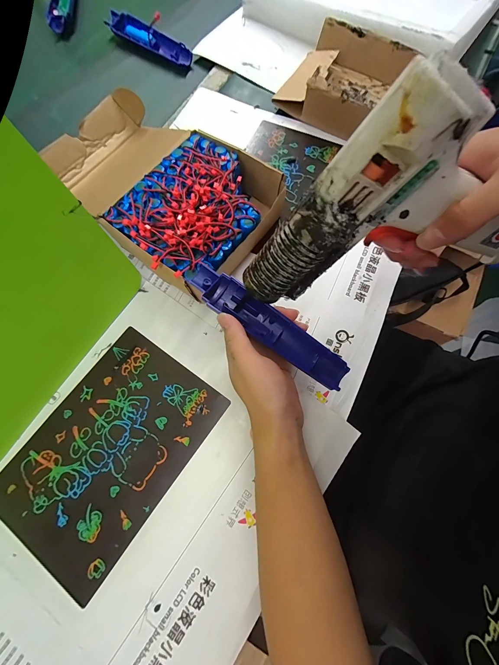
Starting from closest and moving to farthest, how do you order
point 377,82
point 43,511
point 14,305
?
point 43,511
point 377,82
point 14,305

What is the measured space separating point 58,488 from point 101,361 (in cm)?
12.6

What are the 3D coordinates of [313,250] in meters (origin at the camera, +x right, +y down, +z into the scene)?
(0.044, -0.055, 0.195)

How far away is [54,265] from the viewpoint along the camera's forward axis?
2.186 feet

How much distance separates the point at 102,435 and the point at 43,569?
0.119 meters

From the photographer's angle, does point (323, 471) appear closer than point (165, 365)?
Yes

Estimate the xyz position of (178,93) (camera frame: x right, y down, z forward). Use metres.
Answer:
(-0.116, -0.394, 0.473)

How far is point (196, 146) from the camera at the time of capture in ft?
1.110

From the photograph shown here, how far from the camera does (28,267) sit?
0.639 metres

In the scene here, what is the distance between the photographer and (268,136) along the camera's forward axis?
16.34 inches

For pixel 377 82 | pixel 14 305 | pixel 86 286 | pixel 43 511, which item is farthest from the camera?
pixel 86 286

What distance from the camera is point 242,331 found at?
249mm

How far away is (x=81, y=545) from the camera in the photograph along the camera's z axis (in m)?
0.263

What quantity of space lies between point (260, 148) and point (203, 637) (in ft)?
1.790

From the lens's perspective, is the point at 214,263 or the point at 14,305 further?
the point at 14,305

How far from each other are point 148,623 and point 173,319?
0.904ft

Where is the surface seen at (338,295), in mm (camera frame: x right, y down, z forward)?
(104, -43, 335)

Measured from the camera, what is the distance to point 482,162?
167mm

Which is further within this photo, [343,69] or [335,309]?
[343,69]

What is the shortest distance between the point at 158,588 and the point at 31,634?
0.109 meters

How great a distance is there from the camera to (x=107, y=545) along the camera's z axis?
26.4 centimetres

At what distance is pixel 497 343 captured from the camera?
1.040 meters

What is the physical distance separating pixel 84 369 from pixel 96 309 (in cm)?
45.1
